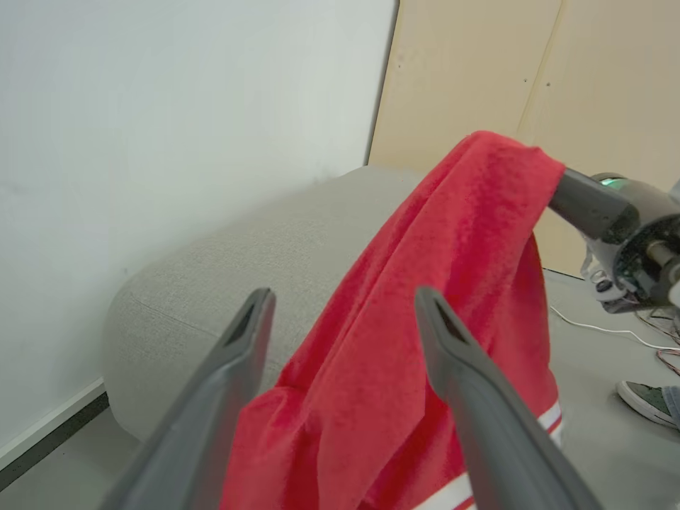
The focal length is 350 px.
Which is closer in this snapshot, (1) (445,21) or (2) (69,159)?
(2) (69,159)

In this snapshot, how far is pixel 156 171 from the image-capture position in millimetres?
594

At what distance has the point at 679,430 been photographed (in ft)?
2.553

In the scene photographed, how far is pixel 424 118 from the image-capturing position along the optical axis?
144.9cm

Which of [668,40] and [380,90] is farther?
[380,90]

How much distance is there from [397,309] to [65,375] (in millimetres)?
622

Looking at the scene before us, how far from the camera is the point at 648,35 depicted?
112.9 centimetres

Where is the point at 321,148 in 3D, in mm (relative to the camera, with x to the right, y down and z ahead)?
(-63, -361, 1187)

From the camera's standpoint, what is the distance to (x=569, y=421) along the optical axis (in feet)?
2.590

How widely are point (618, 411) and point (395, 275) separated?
1.025m

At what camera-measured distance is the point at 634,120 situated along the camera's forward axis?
1.212 m

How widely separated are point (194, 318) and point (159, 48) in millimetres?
428

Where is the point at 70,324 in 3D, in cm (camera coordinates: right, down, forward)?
(-42.4, 11.0, 51.9)

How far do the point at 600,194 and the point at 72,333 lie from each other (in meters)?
0.680

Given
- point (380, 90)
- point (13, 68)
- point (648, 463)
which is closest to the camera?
point (13, 68)

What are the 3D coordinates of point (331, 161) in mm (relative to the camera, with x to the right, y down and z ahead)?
(-34, -346, 1290)

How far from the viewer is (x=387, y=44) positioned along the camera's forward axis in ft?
4.793

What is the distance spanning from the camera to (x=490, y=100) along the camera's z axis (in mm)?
1336

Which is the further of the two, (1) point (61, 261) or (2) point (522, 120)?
(2) point (522, 120)

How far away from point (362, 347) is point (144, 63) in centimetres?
57.1

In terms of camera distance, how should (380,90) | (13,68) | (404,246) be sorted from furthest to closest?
1. (380,90)
2. (13,68)
3. (404,246)

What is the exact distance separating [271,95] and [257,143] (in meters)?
0.118

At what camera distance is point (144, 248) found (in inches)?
24.39
